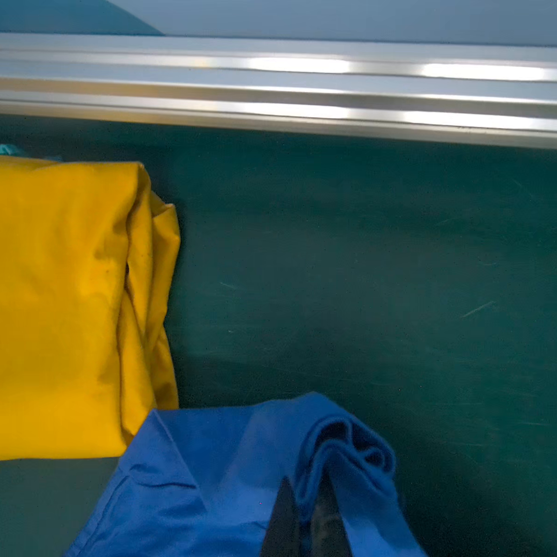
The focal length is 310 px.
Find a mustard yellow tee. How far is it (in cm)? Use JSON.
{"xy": [20, 256], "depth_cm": 20.4}
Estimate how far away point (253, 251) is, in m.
0.240
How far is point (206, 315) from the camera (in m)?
0.234
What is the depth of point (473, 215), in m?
0.229
